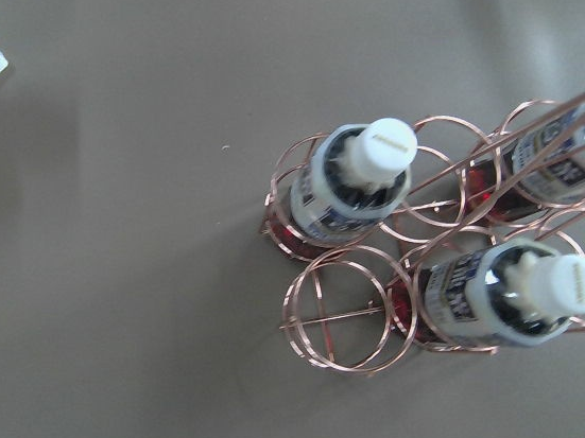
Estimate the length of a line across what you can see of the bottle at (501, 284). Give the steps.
Physical size ≈ 7.0 cm
Edges: (501, 245), (503, 345)
Size in the image = √((503 - 501)² + (345 - 245)²) = 100 px
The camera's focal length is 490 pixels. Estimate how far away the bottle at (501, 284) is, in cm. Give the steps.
Depth = focal length · physical size / size in the image = 490 · 7.0 / 100 = 34.3 cm
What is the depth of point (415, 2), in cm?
52.9
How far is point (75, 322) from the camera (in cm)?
44.3
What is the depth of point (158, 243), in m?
0.46
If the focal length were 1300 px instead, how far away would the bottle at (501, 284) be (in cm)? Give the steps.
Depth = focal length · physical size / size in the image = 1300 · 7.0 / 100 = 91.0 cm
